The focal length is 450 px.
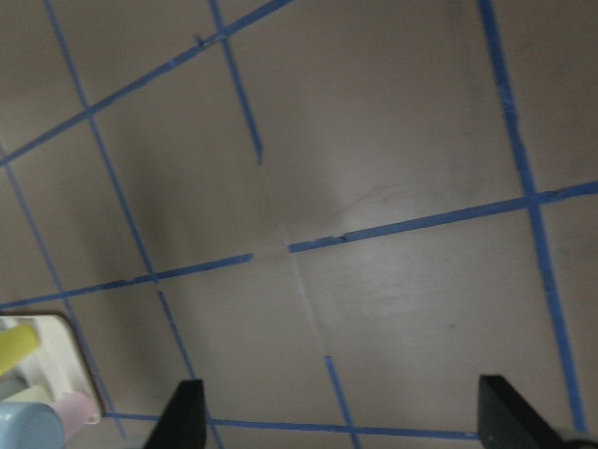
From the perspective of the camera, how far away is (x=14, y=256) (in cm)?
80.6

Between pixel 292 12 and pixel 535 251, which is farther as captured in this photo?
pixel 292 12

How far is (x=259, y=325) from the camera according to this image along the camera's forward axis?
567mm

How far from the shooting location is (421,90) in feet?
1.271

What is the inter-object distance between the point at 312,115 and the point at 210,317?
1.025ft

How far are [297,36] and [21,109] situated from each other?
473 mm

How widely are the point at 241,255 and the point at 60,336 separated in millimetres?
475

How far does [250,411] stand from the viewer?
62.7 cm

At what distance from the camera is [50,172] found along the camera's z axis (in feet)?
2.225

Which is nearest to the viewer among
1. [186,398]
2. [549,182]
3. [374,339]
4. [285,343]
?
[186,398]

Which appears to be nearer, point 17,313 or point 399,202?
point 399,202

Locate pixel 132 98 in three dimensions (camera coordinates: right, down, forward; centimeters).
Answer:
(-20.3, -15.5, 55.1)

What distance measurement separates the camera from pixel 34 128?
0.665m

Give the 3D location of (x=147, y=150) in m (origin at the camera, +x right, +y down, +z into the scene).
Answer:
(-0.191, -0.093, 0.567)

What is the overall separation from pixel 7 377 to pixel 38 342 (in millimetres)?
216

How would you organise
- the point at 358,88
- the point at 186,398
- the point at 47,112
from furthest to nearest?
the point at 47,112 → the point at 358,88 → the point at 186,398

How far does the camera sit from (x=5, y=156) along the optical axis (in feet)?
2.374

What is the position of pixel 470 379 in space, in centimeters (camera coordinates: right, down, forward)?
(17.3, 15.7, 45.0)

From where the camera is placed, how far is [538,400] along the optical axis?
0.422 m

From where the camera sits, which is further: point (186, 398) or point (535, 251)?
point (535, 251)

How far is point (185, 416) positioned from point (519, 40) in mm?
354

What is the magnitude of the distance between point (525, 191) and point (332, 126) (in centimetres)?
18.3

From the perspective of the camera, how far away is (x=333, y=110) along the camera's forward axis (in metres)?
0.432
